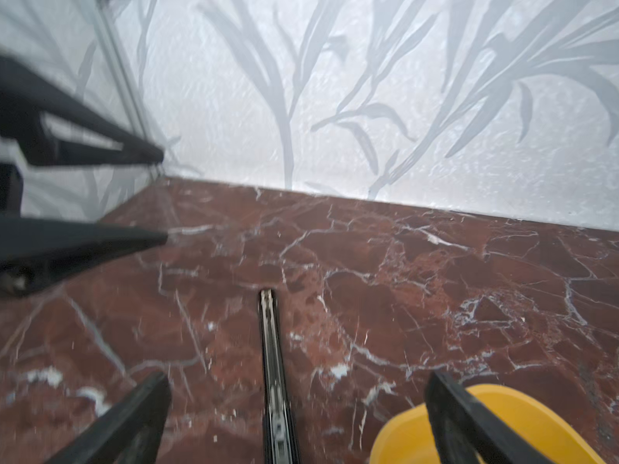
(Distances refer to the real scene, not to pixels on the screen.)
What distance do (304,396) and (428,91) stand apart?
19.97 inches

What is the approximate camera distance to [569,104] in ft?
1.502

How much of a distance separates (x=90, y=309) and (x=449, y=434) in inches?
17.97

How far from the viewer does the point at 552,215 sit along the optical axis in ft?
1.807

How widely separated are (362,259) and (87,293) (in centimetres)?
43.5

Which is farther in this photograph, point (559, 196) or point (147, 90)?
point (147, 90)

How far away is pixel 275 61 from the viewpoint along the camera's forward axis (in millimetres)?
521

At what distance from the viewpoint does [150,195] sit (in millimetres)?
612

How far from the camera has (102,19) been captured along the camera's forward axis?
0.527 meters

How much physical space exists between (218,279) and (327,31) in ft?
1.476

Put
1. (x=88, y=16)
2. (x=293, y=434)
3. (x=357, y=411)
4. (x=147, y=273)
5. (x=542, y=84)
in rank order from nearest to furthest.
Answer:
(x=293, y=434), (x=357, y=411), (x=147, y=273), (x=542, y=84), (x=88, y=16)

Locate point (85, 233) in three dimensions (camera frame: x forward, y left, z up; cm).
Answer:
(11.7, 10.6, -0.1)

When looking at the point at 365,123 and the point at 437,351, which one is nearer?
the point at 437,351

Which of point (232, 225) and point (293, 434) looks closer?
point (293, 434)

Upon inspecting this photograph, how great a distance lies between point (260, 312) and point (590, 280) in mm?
482

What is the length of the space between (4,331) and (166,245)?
0.229 meters

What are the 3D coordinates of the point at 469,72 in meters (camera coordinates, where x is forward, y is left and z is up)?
(0.465, -0.270, 0.254)

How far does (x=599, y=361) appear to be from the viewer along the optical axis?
1.036ft

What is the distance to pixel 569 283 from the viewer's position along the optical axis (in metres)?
0.406

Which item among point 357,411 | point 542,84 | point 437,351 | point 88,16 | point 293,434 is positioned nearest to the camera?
point 293,434

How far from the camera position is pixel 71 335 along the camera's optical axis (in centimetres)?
32.8

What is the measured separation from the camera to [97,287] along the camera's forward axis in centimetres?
39.0

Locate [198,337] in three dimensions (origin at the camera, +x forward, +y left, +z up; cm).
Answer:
(32.8, 14.4, -12.7)
